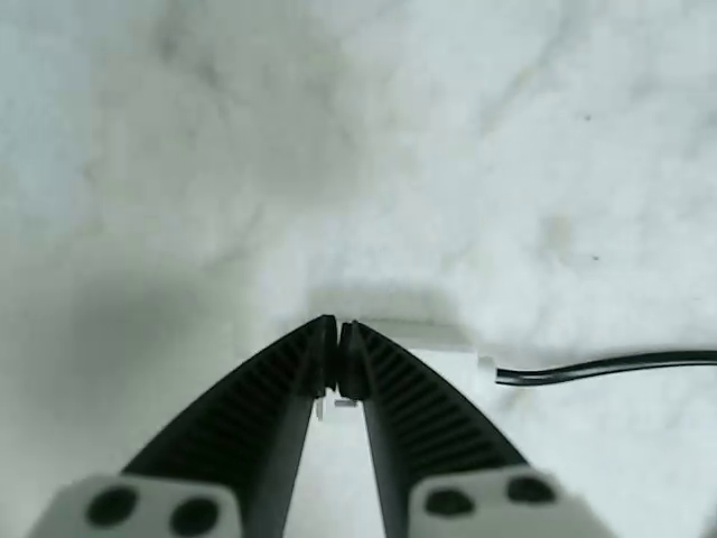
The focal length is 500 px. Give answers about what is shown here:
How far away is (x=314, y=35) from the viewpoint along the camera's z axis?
14.6cm

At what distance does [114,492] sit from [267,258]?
93mm

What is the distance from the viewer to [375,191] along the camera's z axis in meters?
0.156

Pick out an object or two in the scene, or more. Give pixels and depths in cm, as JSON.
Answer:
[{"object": "small white plug", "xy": [421, 334], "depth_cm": 15.9}]

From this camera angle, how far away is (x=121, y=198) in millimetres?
156

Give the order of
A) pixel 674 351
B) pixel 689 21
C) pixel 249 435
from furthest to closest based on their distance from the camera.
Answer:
pixel 674 351 → pixel 689 21 → pixel 249 435

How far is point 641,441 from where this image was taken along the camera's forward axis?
0.173 meters

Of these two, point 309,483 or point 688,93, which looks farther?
point 309,483

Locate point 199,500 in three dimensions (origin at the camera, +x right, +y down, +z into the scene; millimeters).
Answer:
(-25, 34, 75)

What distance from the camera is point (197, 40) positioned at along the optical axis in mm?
146

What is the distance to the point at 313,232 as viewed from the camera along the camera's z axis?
15.8cm

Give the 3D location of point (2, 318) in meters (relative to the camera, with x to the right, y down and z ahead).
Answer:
(-0.119, 0.016, 0.163)

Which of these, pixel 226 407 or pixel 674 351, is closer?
pixel 226 407

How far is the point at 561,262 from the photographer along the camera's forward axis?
0.527 ft

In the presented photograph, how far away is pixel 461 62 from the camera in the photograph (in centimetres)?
14.7

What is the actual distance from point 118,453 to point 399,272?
0.114 metres

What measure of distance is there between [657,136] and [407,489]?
13.1cm

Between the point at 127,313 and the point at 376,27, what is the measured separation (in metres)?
0.117
